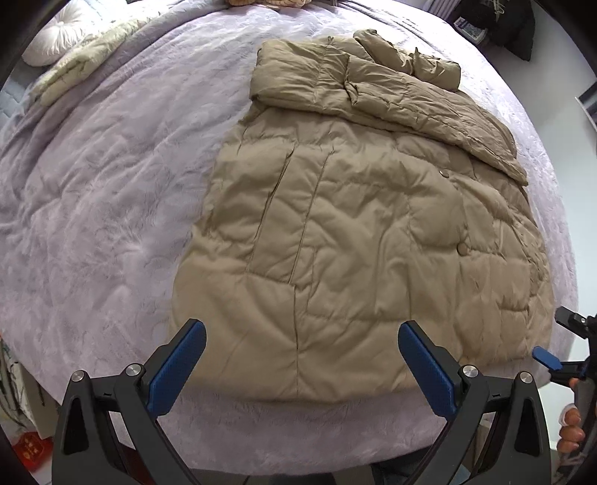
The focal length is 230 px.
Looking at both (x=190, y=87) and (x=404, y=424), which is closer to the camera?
(x=404, y=424)

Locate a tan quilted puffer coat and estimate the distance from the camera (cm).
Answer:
(358, 223), 21.6 cm

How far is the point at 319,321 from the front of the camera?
0.605ft

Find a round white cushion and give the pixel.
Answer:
[56,33]

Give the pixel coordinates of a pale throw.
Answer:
(89, 63)

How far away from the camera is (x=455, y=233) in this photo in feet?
0.730

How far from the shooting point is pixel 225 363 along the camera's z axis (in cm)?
16.7

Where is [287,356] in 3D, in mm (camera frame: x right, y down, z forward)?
(-10, 81, 174)

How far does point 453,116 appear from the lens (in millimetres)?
260

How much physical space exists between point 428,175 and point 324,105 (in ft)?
0.521

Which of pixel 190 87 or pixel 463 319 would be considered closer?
pixel 463 319

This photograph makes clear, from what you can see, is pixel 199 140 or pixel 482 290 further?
pixel 199 140

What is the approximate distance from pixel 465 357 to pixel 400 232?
0.162m

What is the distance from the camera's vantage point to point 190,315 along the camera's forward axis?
17.2cm

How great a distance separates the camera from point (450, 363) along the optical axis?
6.8cm

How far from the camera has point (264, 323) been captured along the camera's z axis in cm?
17.9

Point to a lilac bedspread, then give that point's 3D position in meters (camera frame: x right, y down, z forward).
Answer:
(104, 194), at (-0.270, -0.085, 0.227)

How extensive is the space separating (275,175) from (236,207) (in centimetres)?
5.4

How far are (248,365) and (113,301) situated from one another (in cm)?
17.3

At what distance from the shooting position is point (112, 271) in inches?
8.01

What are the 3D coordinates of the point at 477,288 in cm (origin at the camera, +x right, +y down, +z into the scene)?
(20.2, 3.8, 20.5)
